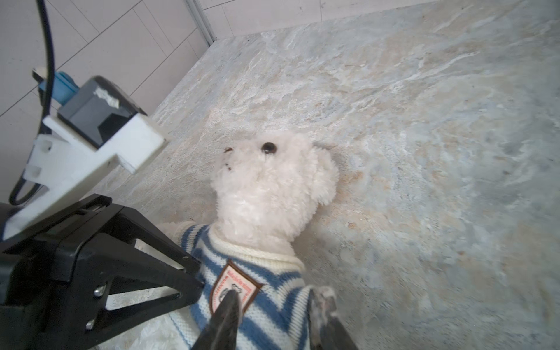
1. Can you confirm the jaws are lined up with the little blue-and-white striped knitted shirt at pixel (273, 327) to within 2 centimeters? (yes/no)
no
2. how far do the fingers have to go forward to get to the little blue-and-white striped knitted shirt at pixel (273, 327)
about 0.012 meters
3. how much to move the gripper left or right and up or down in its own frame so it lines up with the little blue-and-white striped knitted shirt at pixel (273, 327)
0.003 meters right, 0.040 meters down
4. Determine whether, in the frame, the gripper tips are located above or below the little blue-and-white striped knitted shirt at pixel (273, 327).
above
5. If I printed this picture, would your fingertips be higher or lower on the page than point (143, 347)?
higher
